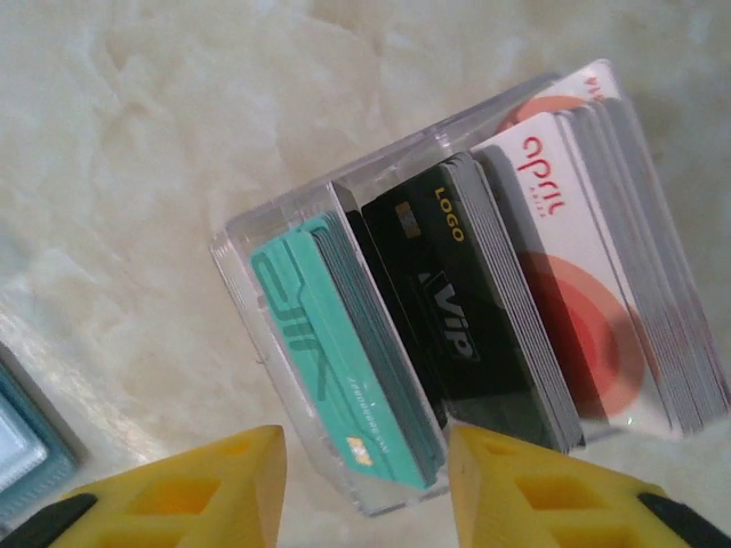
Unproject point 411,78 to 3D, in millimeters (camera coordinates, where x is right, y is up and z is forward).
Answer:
(18, 79, 176)

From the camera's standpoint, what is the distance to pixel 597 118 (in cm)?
10.2

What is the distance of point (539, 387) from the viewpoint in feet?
0.392

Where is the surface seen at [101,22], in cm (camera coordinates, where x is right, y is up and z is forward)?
(-9.8, 9.5, 16.5)

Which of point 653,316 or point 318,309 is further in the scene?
point 318,309

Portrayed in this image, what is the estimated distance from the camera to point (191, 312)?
17.6cm

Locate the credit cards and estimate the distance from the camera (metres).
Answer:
(451, 343), 0.143 metres

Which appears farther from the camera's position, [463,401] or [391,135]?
[391,135]

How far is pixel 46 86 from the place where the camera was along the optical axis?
0.165 m

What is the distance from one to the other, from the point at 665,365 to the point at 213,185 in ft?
0.517

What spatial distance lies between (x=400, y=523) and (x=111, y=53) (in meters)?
0.220

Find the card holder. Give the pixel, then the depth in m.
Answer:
[23,445], 0.167 m

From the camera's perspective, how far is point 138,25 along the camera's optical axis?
0.544ft

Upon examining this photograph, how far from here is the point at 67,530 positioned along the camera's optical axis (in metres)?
0.056

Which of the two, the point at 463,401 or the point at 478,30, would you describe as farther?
the point at 478,30

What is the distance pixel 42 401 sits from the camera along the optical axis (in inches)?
6.85

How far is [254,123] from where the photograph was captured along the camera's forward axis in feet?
0.565

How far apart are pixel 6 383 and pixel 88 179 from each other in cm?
8.3

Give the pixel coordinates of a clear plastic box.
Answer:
(242, 285)

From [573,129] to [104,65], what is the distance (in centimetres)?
16.5
